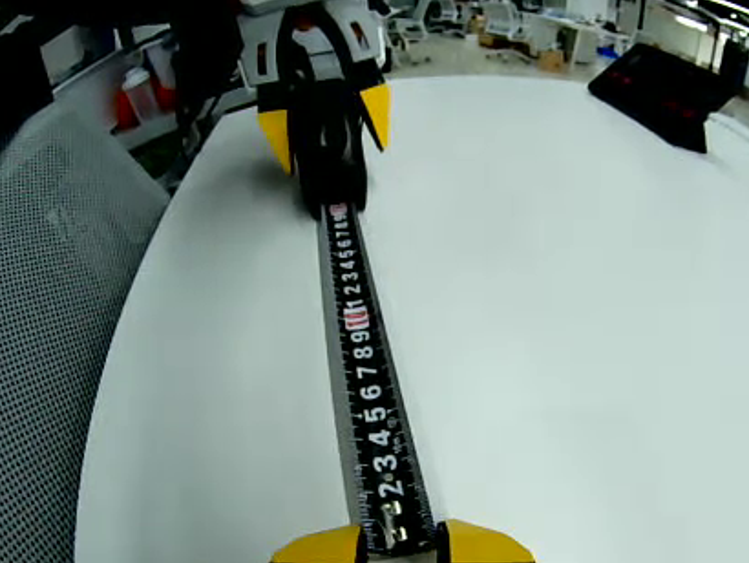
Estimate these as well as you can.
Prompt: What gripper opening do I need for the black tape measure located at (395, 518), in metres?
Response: 0.027 m

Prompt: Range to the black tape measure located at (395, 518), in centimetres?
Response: 12.1 cm

